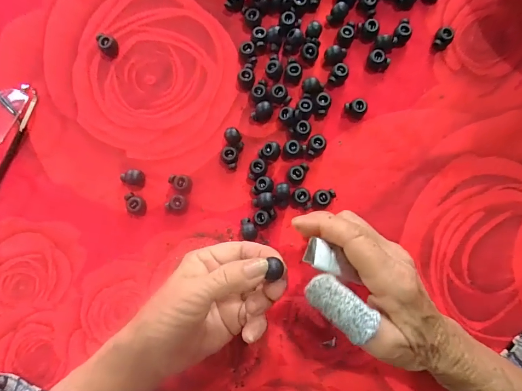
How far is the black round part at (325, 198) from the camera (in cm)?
27.7
